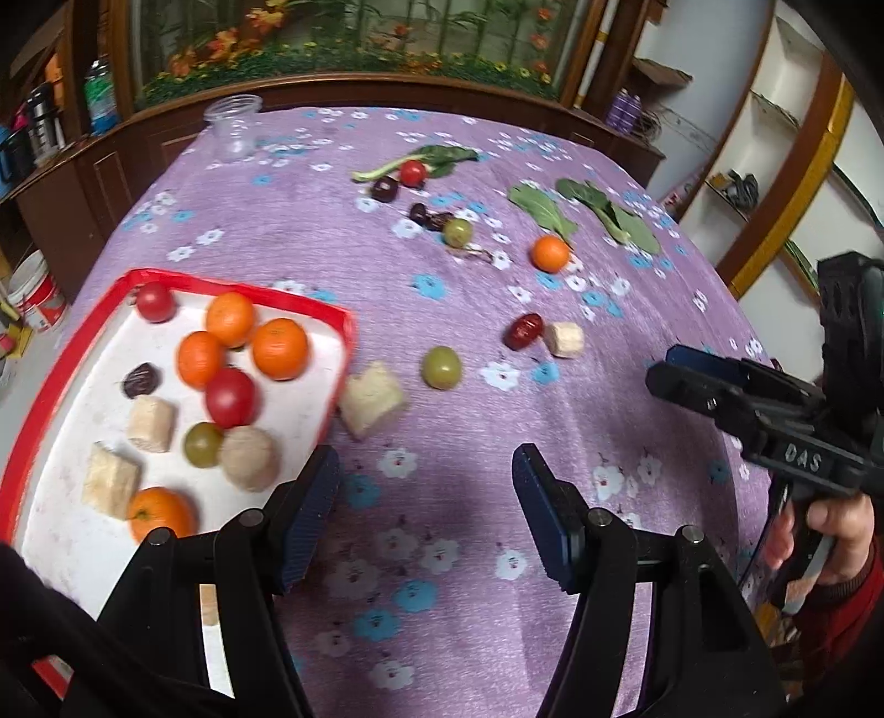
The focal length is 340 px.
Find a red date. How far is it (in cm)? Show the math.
Pixel: (526, 327)
Edges: (506, 346), (540, 317)
Size in the image = sqrt((540 - 506)^2 + (346 - 317)^2) = 45 px
Real size ≈ 3.2 cm
Distance = focal length * real size / size in the image = 340 * 3.2 / 45 = 24.2 cm
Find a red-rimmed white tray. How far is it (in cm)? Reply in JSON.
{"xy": [302, 407], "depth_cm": 18.3}
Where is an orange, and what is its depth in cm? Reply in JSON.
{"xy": [280, 345], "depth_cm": 17.3}
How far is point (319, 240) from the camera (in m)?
0.268
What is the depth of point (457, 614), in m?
0.136
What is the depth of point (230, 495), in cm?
14.4
